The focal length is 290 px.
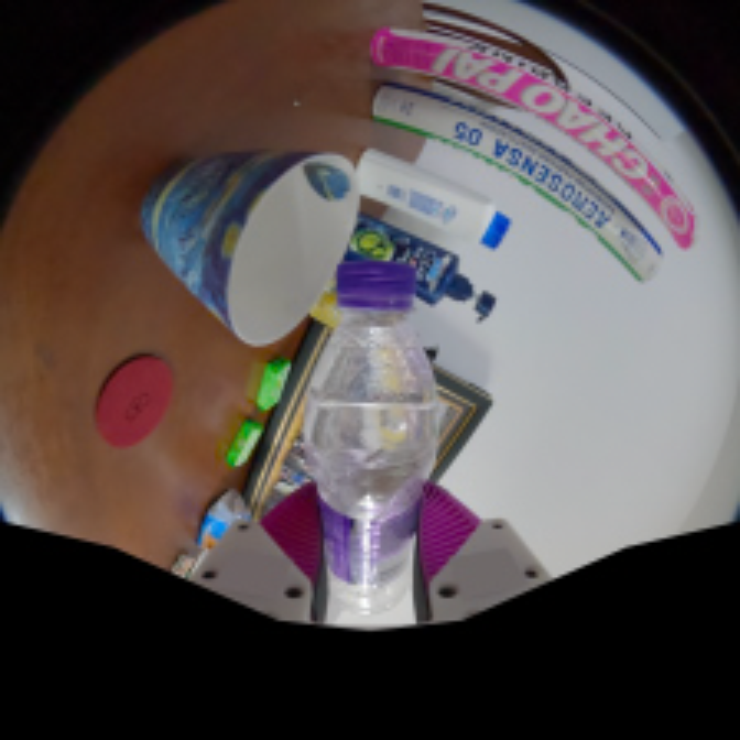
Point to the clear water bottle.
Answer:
[365, 431]

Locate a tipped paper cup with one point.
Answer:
(249, 232)

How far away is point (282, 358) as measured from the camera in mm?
430

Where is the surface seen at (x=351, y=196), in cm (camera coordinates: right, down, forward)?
(-1.0, -9.0, 13.2)

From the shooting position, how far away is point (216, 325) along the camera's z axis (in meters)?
0.243

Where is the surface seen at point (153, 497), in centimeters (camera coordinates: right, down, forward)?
(-26.1, 15.4, 24.0)

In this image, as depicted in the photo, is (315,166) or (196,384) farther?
(196,384)

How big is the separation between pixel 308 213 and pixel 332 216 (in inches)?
0.54

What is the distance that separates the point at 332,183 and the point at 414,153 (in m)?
0.462

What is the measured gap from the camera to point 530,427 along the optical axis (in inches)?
21.11

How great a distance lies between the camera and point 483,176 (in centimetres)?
44.9

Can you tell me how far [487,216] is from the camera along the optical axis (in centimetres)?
28.1

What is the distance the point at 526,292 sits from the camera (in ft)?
1.592

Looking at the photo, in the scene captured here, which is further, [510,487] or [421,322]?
[510,487]

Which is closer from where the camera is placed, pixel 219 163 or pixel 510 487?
pixel 219 163

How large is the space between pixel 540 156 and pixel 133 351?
0.401 meters

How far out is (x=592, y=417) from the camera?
0.502 metres

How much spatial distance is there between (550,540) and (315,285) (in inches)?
34.24

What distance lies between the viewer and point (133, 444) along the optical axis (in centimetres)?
18.5
